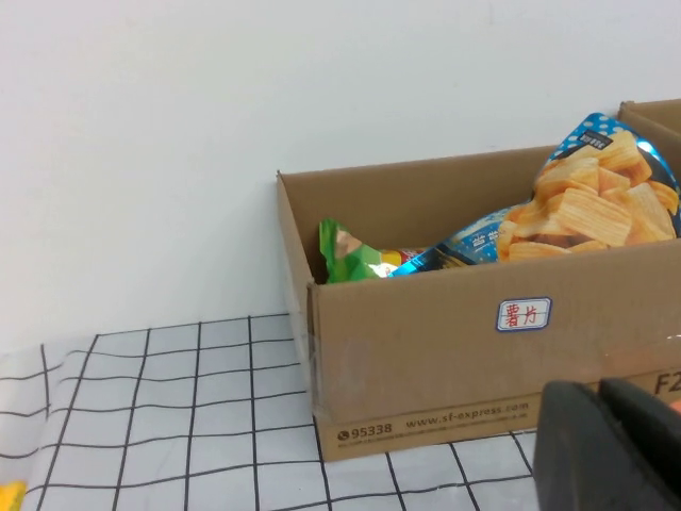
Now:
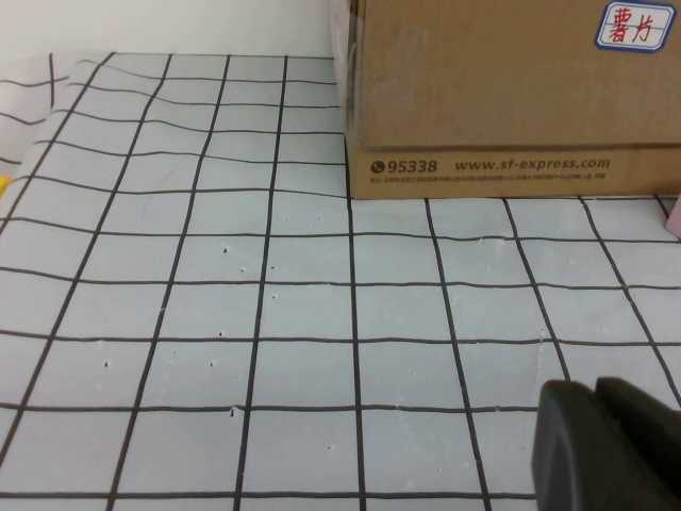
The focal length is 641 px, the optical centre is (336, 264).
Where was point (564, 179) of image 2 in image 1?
[495, 422]
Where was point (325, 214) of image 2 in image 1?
[304, 483]
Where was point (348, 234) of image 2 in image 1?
[326, 502]
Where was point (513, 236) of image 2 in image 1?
[463, 482]
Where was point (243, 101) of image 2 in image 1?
[217, 370]
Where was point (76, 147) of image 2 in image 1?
[79, 446]
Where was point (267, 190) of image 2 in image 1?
[251, 465]
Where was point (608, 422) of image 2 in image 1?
on the gripper
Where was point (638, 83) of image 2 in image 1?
[535, 350]
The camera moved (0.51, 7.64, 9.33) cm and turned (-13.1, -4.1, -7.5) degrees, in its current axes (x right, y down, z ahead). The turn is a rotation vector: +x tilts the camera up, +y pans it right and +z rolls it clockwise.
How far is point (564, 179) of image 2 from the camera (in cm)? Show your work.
Match in image 1: (495, 422)
Lens distortion: small
Without the rotation = (495, 422) rotated by (13.1, 4.1, 7.5) degrees = (526, 296)
Parallax in y = 296 - 179 = 117 px
Pixels from centre = 296 - 264 = 32 px
Depth = (focal length × move down - pixels from centre × move ahead) / parallax = (641 × 7.64 - 32 × 9.33) / 117 = (4897.24 - 298.56) / 117 = 4598.68 / 117 = 39.3 cm
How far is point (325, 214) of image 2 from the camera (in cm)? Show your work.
Match in image 1: (304, 483)
Lens distortion: small
Without the rotation = (304, 483) rotated by (13.1, 4.1, 7.5) degrees = (333, 326)
Parallax in y = 326 - 214 = 112 px
Pixels from centre = 326 - 264 = 62 px
Depth = (focal length × move down - pixels from centre × move ahead) / parallax = (641 × 7.64 - 62 × 9.33) / 112 = (4897.24 - 578.46) / 112 = 4318.78 / 112 = 38.6 cm
